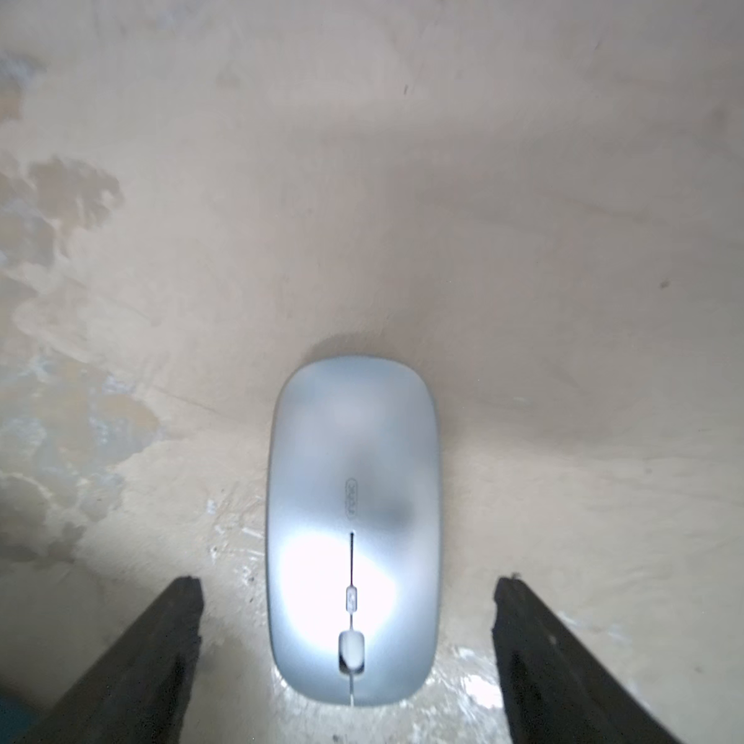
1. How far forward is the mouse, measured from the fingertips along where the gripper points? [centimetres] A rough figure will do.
Something like 3 cm.
